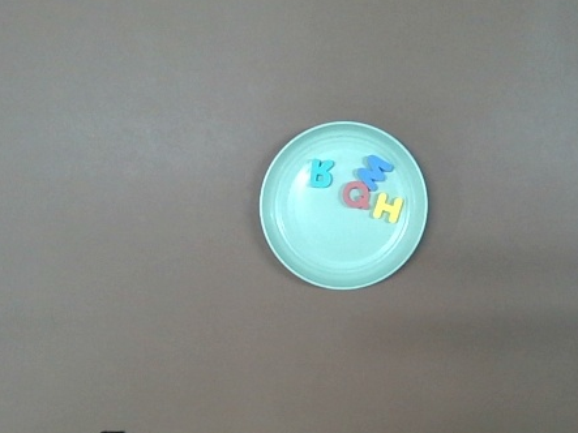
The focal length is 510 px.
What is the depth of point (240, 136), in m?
0.619
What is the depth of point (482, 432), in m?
0.676
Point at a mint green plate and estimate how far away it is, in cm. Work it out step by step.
Pixel: (335, 244)
Edges: (260, 205), (427, 205)
Apparent size = 427 − 260 = 167 px
Actual size ≈ 20.1 cm
Depth = focal length × actual size / apparent size = 510 × 20.1 / 167 = 61.4 cm
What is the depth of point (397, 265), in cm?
61.6
